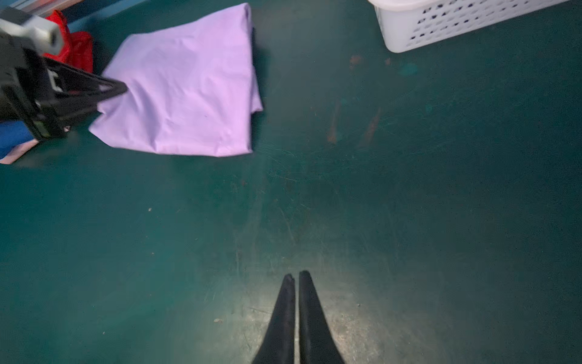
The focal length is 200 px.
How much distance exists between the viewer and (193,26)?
0.33m

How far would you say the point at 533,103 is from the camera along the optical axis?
8.27 inches

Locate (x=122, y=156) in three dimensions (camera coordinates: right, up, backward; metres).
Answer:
(-0.302, 0.019, -0.362)

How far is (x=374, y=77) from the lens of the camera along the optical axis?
264 mm

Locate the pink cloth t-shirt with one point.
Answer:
[12,155]

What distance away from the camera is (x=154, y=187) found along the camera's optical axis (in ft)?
1.07

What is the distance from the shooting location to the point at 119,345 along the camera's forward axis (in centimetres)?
28.1

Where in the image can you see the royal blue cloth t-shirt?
(12,135)

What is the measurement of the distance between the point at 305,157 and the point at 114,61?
362 mm

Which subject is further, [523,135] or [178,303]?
[178,303]

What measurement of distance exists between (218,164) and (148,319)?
0.22 meters

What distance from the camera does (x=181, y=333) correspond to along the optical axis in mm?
260

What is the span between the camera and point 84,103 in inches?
10.21

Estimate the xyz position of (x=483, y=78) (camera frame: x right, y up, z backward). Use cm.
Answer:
(21.5, 9.4, -22.8)

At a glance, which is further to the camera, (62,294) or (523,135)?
(62,294)

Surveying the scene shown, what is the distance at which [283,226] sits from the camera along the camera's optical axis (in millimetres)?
254

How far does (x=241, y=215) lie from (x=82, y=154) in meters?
0.37

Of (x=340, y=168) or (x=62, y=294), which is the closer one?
(x=340, y=168)

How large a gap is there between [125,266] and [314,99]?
362 millimetres
